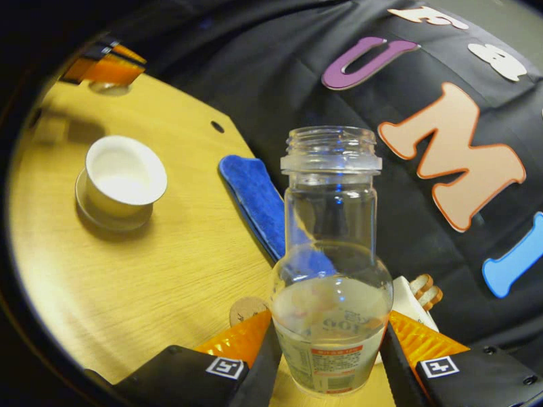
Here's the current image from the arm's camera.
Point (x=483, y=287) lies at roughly 30.9 centimeters from the camera.
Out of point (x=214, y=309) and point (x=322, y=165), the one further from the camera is point (x=214, y=309).
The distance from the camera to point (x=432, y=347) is 5.9 centimeters.
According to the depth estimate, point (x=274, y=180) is 64.1 centimeters from the camera.
